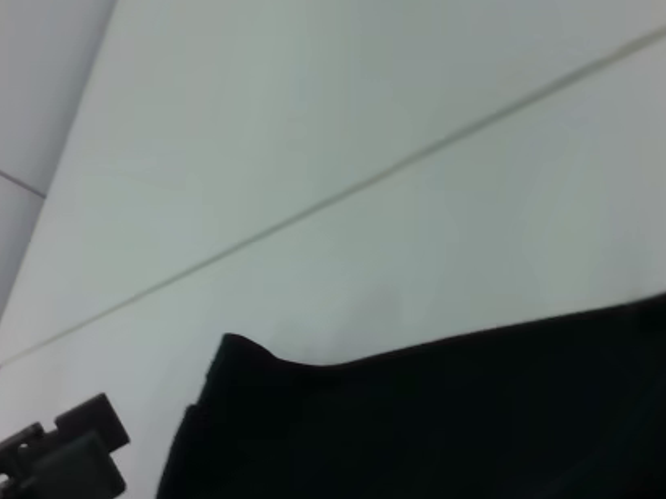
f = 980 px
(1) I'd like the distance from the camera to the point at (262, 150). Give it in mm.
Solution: 554 mm
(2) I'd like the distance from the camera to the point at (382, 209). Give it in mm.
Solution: 433 mm
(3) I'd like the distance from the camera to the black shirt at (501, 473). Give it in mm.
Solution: 305 mm
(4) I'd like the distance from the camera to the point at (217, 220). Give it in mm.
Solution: 559 mm
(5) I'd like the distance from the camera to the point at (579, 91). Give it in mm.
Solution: 367 mm
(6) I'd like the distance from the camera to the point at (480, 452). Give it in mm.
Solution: 317 mm
